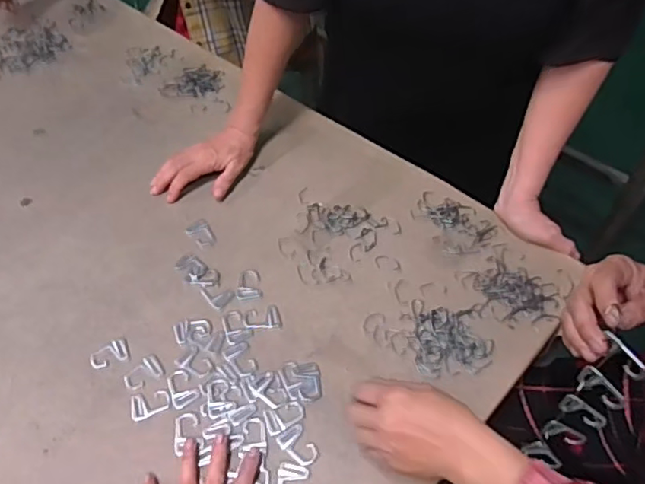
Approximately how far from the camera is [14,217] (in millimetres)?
795

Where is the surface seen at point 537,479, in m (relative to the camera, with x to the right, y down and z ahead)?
(0.163, 0.180, 0.452)

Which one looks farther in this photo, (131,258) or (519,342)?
(131,258)

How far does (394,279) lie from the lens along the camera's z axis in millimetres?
725

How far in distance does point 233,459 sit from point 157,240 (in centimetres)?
31.2

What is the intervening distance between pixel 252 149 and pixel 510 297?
0.40m

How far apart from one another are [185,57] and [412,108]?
0.48 m

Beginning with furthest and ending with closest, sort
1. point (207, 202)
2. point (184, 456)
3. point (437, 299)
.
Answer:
point (207, 202), point (437, 299), point (184, 456)

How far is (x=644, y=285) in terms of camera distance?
518 mm

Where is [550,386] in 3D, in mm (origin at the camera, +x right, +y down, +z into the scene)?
(309, 196, 812)

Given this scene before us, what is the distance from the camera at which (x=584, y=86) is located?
2.316 ft

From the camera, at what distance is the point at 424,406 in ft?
1.64

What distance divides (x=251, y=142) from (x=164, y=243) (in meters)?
0.19

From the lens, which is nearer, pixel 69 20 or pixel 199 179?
pixel 199 179

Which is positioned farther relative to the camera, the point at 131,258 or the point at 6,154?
the point at 6,154

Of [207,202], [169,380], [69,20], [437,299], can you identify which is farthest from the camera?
[69,20]

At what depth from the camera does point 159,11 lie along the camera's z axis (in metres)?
1.32

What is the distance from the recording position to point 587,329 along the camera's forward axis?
0.50 meters

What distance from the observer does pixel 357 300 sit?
0.70m

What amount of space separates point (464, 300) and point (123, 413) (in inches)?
16.17

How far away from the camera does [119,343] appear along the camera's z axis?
66.4 cm

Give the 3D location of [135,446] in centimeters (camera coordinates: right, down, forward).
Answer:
(-19.3, 21.1, 59.0)

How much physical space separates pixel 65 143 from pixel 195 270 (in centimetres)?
34.7
